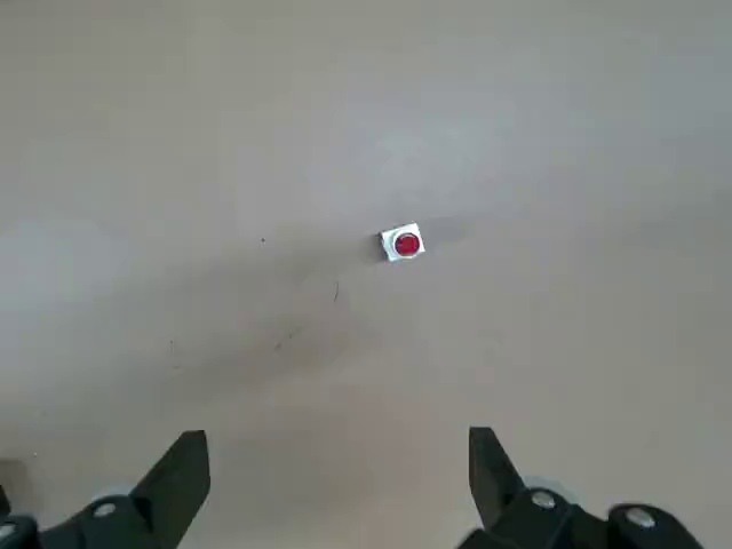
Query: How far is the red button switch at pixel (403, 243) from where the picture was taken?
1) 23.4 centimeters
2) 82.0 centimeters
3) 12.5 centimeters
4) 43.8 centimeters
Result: 4
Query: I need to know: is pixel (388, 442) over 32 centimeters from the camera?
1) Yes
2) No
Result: 1
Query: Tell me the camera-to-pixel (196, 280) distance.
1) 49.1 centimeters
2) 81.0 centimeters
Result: 1
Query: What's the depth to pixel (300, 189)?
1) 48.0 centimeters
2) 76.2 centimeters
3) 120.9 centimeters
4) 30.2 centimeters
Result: 1
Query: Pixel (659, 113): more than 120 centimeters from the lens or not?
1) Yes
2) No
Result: 2
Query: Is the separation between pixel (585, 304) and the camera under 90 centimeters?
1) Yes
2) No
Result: 1
